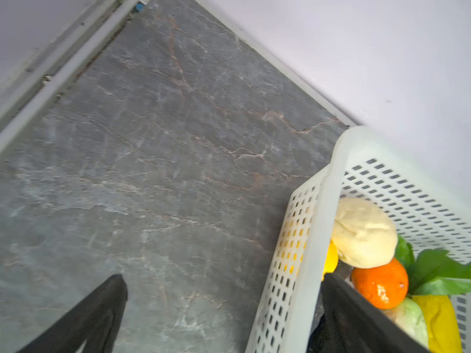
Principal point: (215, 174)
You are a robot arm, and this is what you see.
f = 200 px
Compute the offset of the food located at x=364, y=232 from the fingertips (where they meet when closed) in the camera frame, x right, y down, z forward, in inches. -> (5.7, 0.1, 4.1)
